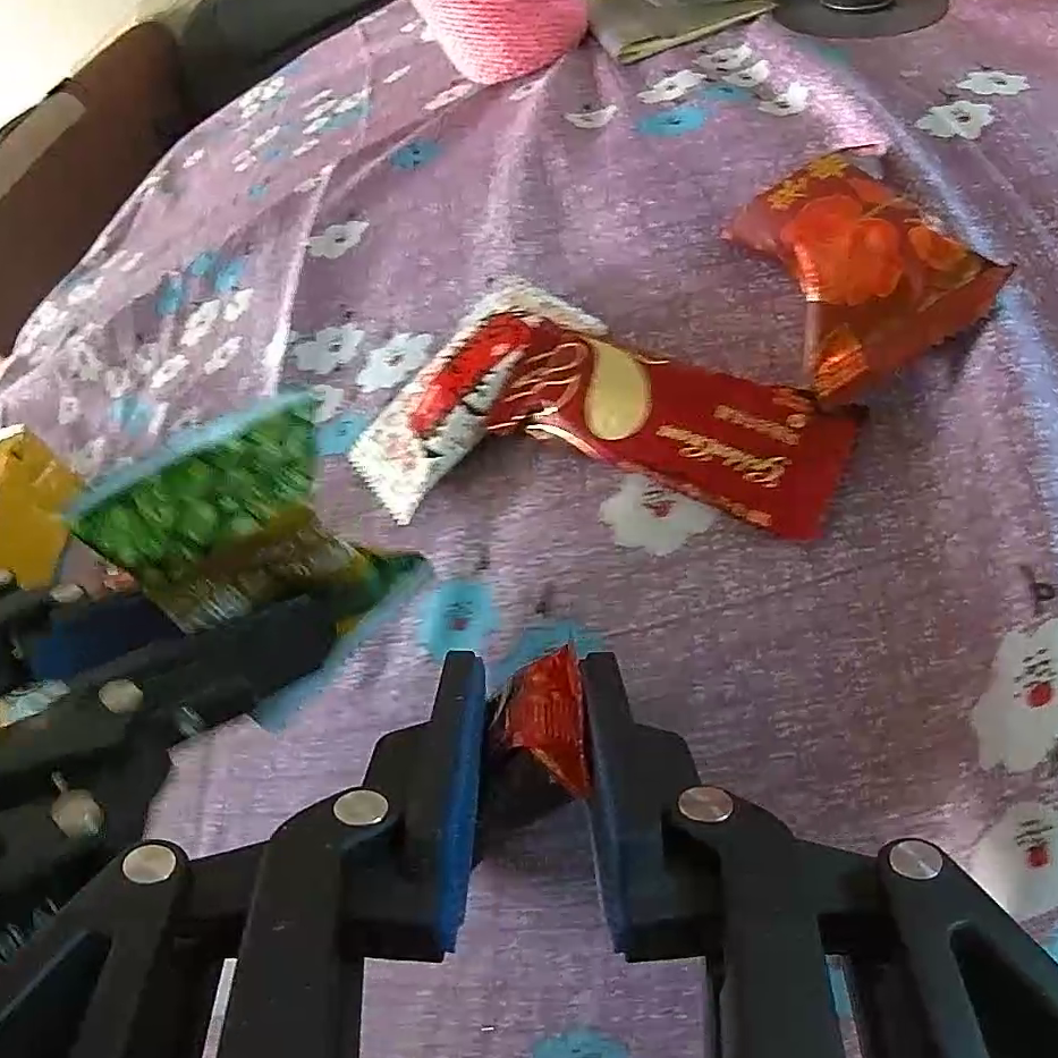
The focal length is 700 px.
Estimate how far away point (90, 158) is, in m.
1.218
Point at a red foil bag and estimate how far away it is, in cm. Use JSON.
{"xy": [742, 447], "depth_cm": 13.7}
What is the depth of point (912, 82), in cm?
17.8
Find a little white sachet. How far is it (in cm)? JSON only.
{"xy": [421, 437], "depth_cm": 17.8}
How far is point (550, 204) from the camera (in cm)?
21.9
